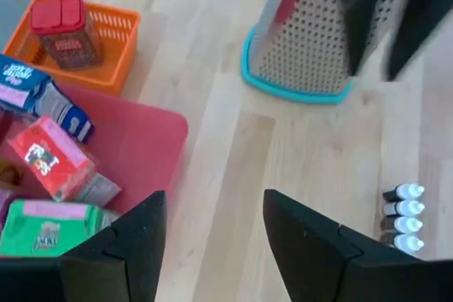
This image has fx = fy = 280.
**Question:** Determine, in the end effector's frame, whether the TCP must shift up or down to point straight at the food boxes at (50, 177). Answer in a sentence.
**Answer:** Move down.

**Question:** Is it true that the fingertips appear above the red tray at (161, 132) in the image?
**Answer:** No.

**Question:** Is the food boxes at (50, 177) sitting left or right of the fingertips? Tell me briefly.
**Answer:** Left, that's it.

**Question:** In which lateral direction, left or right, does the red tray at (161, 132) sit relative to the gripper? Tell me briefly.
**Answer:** Left for the red tray at (161, 132).

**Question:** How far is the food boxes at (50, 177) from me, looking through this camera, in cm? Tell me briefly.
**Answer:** 22.4 cm from the camera.

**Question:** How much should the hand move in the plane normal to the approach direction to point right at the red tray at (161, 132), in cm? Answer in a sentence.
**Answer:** Move 4.4 cm left and 3.9 cm down.

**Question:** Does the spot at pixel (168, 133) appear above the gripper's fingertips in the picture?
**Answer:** Yes.

